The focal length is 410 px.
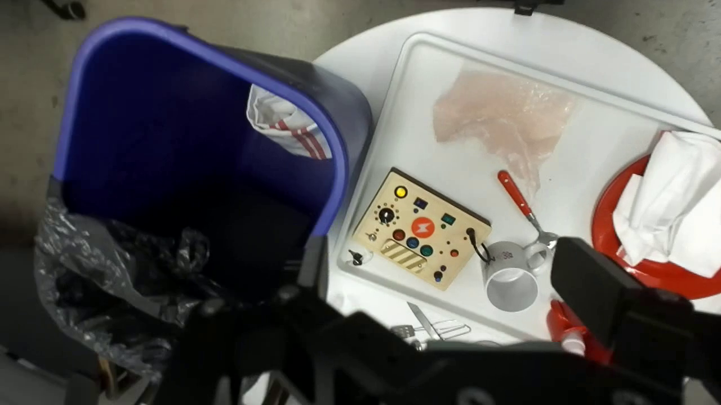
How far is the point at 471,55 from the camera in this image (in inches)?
24.56

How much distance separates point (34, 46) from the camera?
66.12 inches

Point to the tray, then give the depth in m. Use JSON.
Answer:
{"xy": [411, 141], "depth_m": 0.704}

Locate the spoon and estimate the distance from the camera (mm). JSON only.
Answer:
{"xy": [520, 198], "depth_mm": 676}

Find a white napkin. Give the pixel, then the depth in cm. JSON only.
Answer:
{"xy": [670, 203], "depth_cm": 58.2}

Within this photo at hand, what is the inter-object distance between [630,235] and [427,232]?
0.31 meters

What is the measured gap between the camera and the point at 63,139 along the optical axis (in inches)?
15.67

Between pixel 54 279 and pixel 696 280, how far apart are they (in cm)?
87.0

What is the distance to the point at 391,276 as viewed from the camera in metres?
0.81

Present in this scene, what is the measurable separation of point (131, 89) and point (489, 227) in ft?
1.84

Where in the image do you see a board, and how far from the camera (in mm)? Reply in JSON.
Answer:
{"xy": [424, 228], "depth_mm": 736}

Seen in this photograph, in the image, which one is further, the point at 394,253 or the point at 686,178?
the point at 394,253

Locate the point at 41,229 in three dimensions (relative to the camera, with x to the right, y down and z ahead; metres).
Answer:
(-0.330, 0.027, 0.428)

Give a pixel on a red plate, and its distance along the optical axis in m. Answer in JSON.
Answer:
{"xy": [604, 216], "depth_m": 0.648}

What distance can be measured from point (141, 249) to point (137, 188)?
15.8 centimetres

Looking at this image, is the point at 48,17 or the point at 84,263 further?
the point at 48,17

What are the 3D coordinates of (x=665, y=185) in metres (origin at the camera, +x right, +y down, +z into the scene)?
(0.429, -0.025, 0.581)

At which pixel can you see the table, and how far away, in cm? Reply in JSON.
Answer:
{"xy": [507, 34], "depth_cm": 62.0}

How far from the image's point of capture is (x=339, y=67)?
2.263 feet

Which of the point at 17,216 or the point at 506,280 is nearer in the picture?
the point at 506,280

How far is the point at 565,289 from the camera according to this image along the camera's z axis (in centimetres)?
15.3

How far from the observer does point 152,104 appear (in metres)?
0.48

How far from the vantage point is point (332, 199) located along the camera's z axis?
1.095ft
